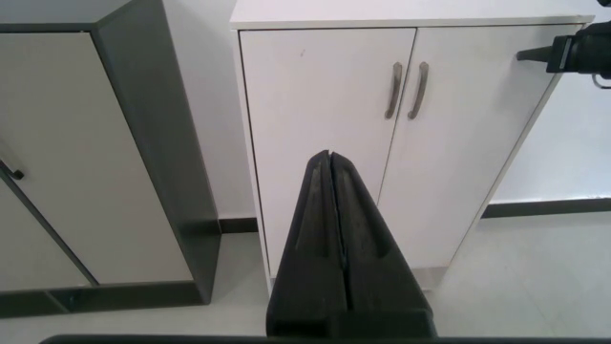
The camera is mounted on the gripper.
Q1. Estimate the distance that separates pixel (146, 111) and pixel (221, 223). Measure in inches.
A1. roughly 22.9 in

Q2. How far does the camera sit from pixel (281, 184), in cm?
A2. I'd say 60.3 cm.

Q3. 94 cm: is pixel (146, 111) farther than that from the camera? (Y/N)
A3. N

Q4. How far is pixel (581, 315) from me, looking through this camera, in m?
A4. 0.893 m or so.

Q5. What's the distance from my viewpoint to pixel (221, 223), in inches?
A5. Its depth is about 41.8 in.

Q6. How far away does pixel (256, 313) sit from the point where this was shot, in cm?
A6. The depth is 90.3 cm.

